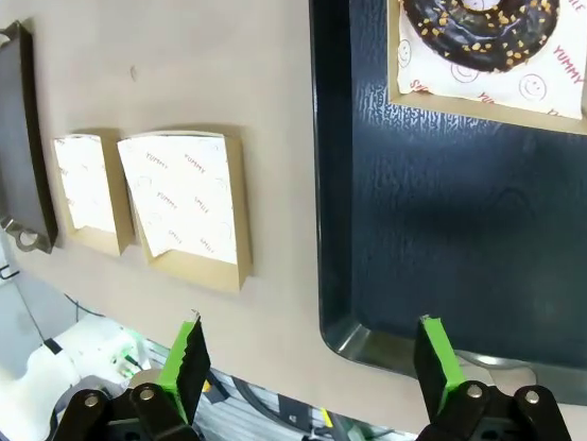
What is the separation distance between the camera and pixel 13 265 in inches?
124.54

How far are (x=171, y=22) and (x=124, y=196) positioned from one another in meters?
0.20

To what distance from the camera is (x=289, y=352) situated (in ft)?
1.25

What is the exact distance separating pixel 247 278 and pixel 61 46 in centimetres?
39.8

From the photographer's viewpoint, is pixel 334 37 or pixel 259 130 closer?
pixel 334 37

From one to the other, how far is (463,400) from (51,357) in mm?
840

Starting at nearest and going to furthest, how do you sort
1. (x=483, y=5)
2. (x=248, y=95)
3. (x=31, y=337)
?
(x=483, y=5) → (x=248, y=95) → (x=31, y=337)

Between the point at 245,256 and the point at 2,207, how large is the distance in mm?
664

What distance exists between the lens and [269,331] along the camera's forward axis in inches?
15.15

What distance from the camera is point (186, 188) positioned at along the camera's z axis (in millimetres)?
371

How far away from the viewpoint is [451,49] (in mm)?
188

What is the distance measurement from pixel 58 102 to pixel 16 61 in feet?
0.59

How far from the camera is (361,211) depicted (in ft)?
0.93

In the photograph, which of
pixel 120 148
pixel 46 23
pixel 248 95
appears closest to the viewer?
pixel 248 95

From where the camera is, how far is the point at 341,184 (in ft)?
0.91

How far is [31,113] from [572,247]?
0.67 metres

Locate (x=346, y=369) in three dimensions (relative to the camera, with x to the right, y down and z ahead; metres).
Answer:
(0.051, 0.144, 0.352)

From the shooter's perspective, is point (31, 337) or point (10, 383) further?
point (31, 337)

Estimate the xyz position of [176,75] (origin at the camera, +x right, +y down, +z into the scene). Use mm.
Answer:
(-110, -136, 334)

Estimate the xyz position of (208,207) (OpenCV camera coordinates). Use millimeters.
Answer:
(-82, -12, 367)

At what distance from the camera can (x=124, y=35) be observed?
13.82 inches

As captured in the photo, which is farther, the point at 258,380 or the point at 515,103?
the point at 258,380

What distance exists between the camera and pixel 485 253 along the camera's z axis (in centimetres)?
24.8
